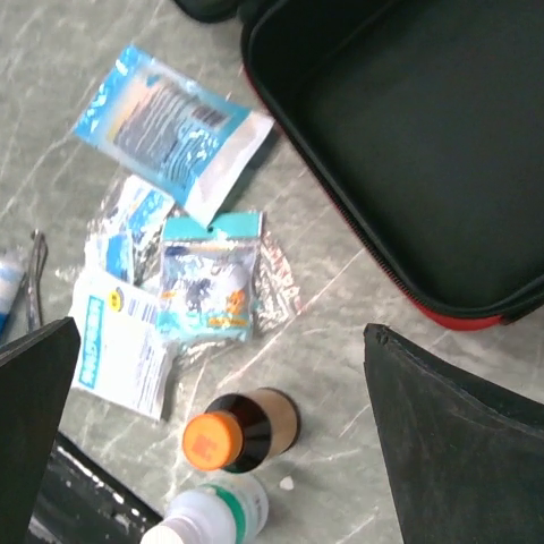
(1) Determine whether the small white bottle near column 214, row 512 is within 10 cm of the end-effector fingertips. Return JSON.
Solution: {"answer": false}
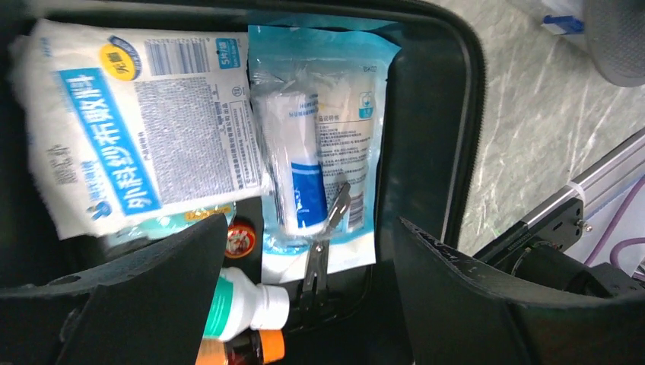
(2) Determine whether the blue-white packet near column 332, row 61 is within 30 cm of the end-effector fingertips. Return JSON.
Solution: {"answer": true}
